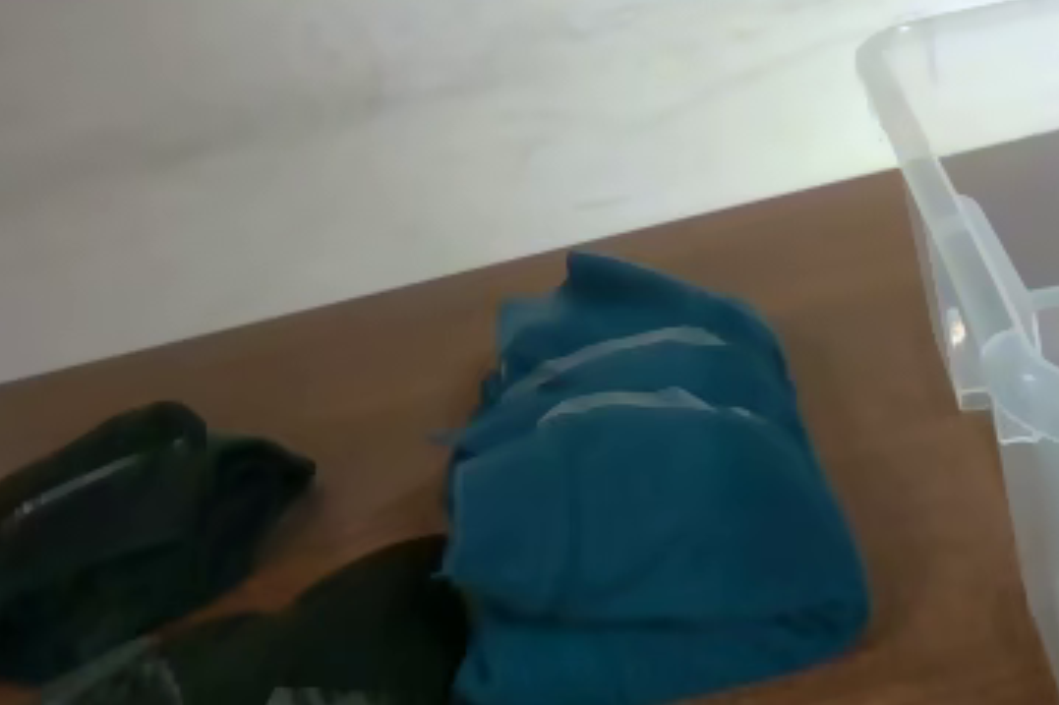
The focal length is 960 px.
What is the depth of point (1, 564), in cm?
38.8
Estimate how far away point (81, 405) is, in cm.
61.1
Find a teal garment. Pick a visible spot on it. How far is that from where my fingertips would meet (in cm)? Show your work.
Where the fingertips would meet: at (649, 686), depth ~ 9.5 cm
Teal garment: at (641, 523), depth ~ 27.7 cm
Ahead = object depth - fingertip depth = 27.7 - 9.5 = 18.2 cm
Right of the fingertips ~ -0.4 cm
Down from the fingertips ~ 1.7 cm
Distance = sqrt(ahead**2 + right**2 + down**2) = sqrt(18.2**2 + (-0.4)**2 + 1.7**2) = 18.3 cm
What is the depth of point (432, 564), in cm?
33.8
